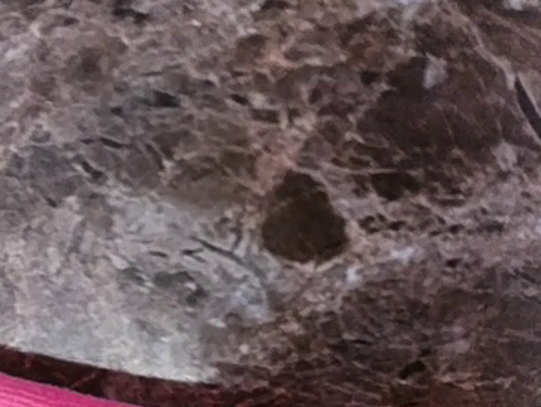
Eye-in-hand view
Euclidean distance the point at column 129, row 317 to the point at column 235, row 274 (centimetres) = 2.5
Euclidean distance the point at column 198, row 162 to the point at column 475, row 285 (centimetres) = 5.8
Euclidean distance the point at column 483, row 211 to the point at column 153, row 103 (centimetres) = 6.6
